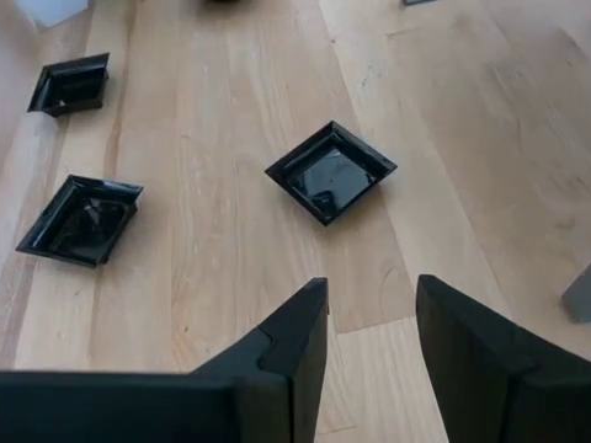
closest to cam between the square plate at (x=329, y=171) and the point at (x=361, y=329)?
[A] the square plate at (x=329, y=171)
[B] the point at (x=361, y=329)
B
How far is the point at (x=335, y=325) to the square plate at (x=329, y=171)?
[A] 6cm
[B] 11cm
B
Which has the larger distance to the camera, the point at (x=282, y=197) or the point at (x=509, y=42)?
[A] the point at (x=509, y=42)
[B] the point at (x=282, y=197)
A
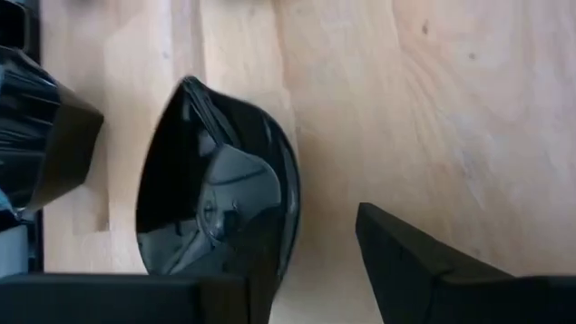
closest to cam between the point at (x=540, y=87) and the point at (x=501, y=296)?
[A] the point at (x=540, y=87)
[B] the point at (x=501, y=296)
B
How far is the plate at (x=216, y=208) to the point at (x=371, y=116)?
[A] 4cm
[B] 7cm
B
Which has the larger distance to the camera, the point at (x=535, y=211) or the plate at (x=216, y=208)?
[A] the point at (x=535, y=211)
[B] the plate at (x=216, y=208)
B
